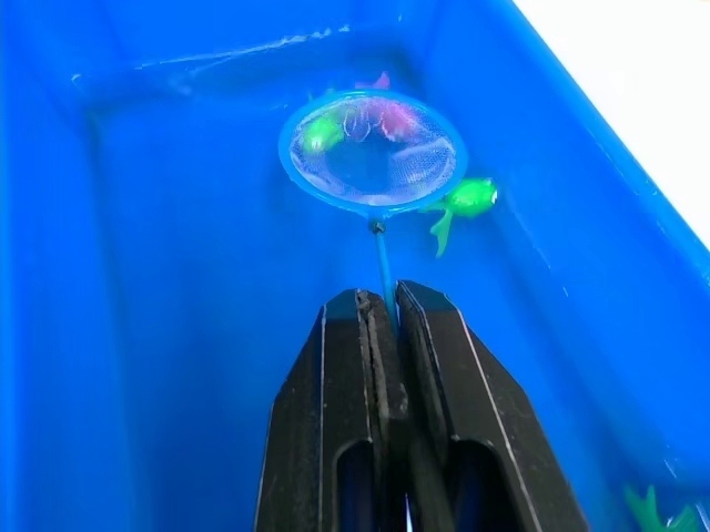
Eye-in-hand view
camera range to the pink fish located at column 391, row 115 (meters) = 0.17
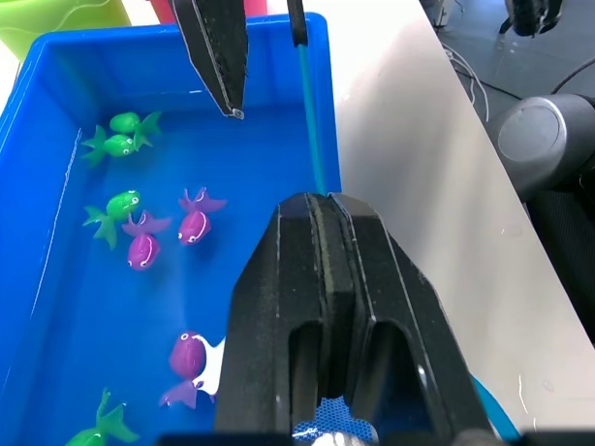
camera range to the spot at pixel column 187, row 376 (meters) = 0.19
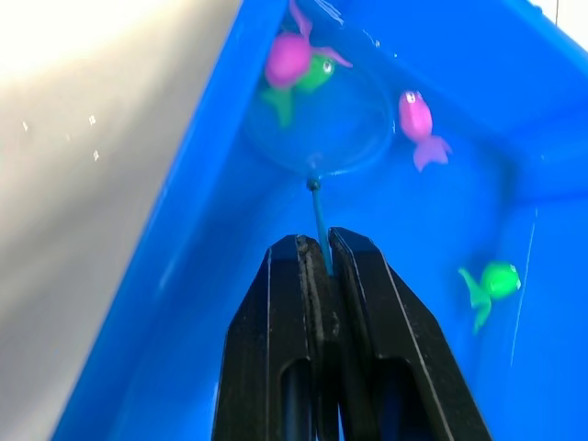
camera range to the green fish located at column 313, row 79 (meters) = 0.16
